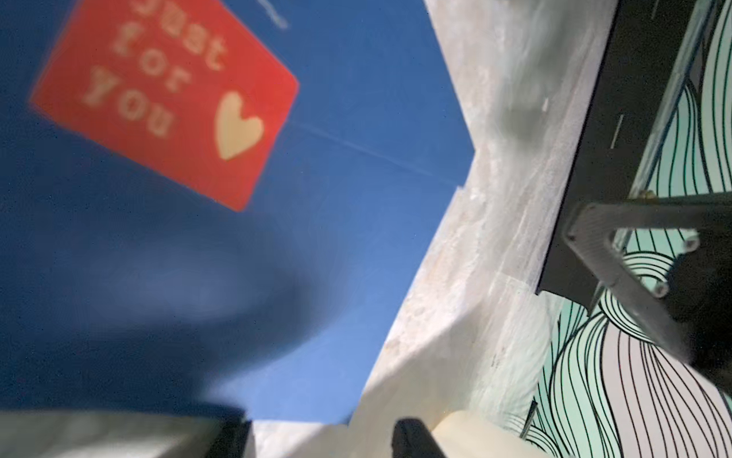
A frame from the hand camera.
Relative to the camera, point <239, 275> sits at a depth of 8 centimetres.
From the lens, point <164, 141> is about 6 centimetres away.
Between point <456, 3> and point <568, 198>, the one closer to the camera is point <456, 3>.
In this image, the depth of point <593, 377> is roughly 61 centimetres.
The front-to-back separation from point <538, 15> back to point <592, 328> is 42 centimetres.
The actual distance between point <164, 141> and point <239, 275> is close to 3 centimetres.
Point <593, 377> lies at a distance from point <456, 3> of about 63 centimetres.
